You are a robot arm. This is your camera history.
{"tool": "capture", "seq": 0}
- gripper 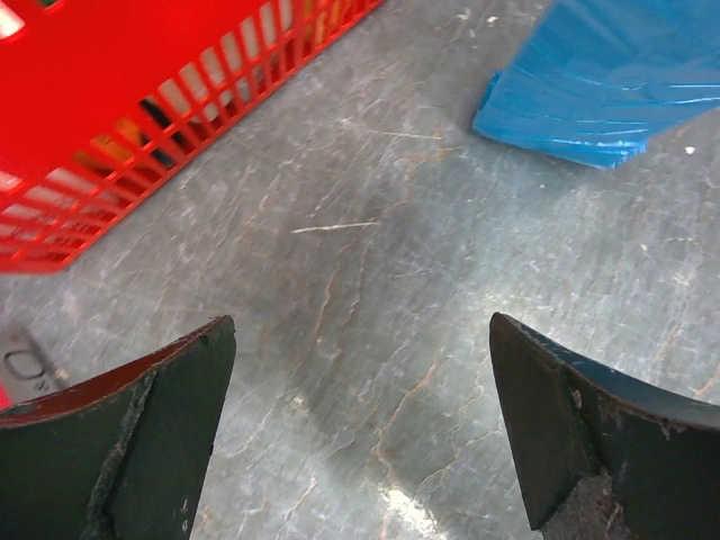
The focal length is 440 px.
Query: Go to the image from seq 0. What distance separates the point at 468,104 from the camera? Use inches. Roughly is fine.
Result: 15 inches
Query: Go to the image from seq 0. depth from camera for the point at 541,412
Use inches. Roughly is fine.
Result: 4 inches
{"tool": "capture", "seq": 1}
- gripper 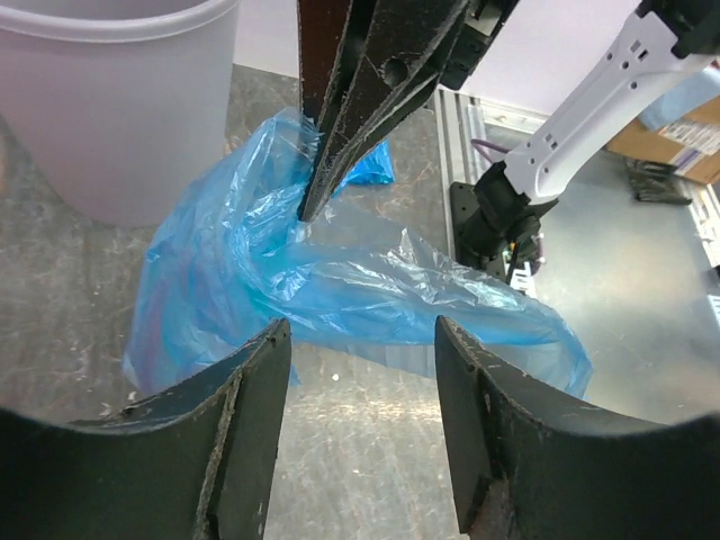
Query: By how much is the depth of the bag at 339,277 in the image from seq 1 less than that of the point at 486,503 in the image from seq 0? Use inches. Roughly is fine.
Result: 6 inches
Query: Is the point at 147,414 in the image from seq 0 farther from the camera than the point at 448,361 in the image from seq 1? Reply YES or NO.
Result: NO
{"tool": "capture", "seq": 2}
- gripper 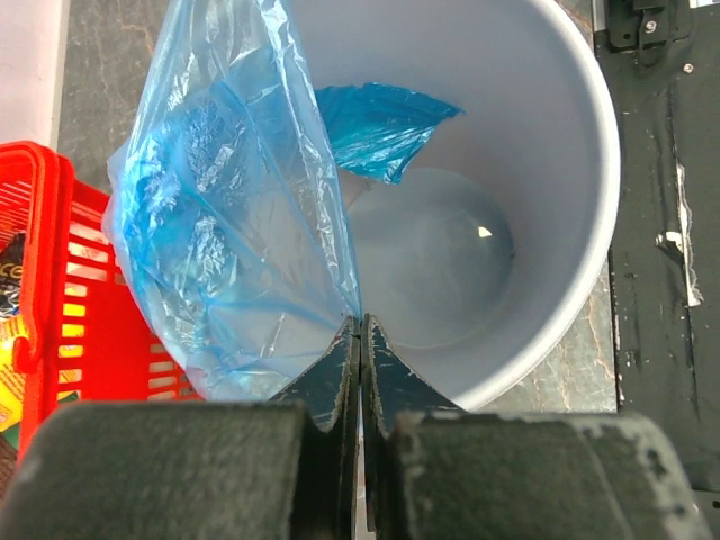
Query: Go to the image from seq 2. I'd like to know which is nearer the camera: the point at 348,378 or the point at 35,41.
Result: the point at 348,378
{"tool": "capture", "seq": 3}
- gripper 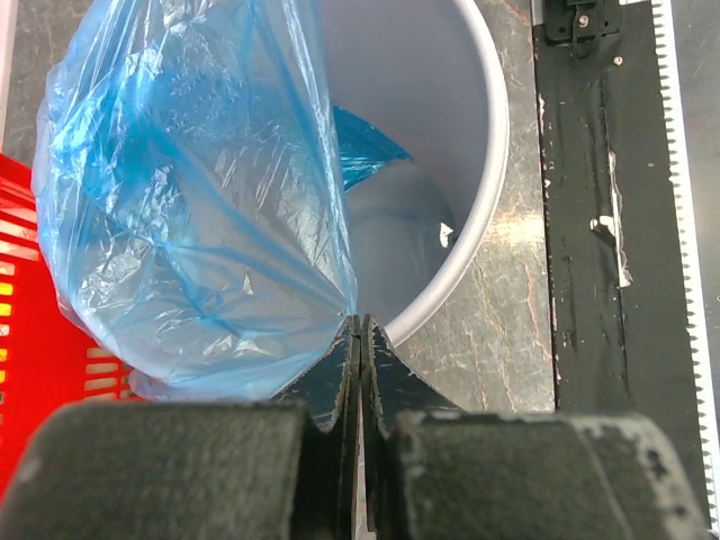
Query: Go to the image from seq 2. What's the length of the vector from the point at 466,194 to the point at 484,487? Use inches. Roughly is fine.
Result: 18 inches
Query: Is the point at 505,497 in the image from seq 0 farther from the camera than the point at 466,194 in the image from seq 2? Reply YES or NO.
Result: NO
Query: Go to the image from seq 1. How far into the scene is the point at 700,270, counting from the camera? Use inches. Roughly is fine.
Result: 29 inches
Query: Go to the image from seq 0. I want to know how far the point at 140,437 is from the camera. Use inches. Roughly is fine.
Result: 3 inches
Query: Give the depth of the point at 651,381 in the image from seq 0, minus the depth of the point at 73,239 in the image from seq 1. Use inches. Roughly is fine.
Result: -5 inches
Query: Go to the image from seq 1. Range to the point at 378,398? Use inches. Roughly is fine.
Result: 19 inches
